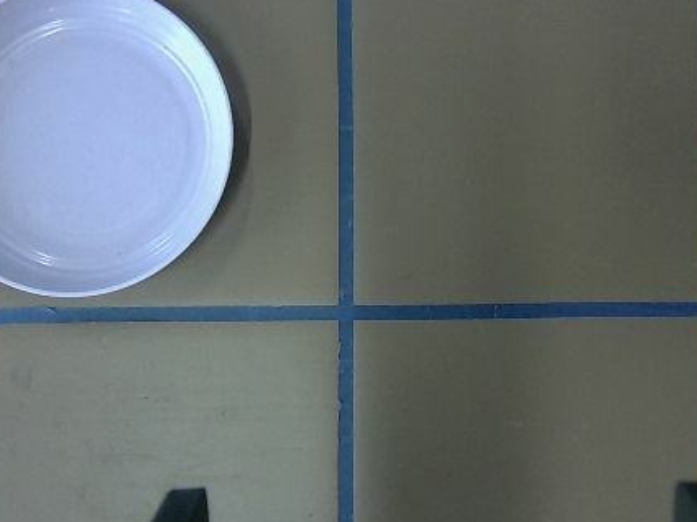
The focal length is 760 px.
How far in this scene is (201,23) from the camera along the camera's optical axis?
1.641 ft

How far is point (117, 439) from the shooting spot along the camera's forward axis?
0.501 m

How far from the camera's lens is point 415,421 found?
0.496 meters

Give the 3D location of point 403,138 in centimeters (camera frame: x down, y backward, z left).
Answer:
(-8.1, -49.7, -3.6)

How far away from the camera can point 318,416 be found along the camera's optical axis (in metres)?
0.498

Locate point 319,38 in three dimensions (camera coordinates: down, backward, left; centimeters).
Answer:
(-14.8, -49.8, 1.9)

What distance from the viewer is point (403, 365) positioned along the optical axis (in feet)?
1.629

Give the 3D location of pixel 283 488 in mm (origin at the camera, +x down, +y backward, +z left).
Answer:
(146, -498, 41)

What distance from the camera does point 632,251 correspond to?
493 millimetres

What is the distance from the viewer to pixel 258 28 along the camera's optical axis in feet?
1.637

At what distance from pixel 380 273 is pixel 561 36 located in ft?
0.651

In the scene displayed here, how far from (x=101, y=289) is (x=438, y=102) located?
245 millimetres

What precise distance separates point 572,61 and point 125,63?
29.4cm

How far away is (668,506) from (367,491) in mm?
195

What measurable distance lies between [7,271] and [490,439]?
32.3 cm

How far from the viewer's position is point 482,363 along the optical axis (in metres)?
0.495

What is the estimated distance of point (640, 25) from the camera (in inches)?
19.40

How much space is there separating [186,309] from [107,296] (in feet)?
0.169
